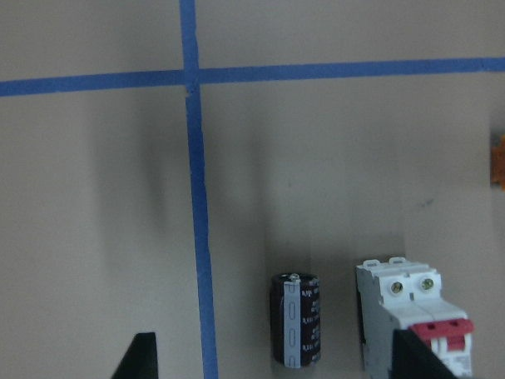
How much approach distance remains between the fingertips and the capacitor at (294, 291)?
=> about 7.1 centimetres
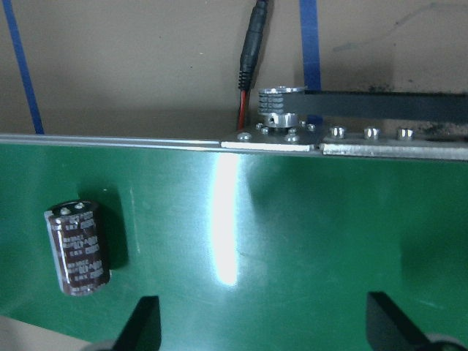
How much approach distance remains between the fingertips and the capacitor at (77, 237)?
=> about 4.0 centimetres
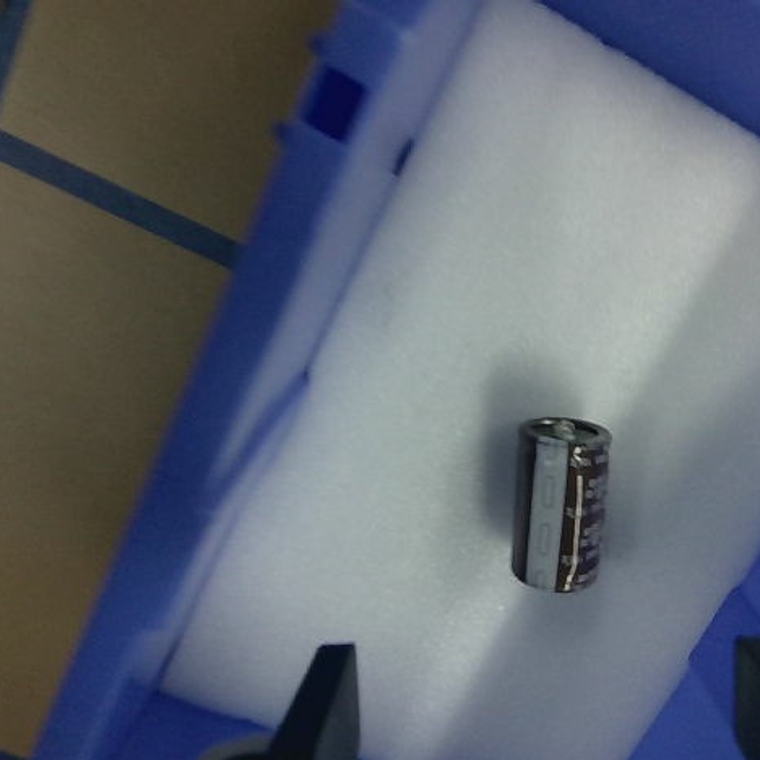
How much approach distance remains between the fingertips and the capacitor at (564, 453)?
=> about 9.2 centimetres
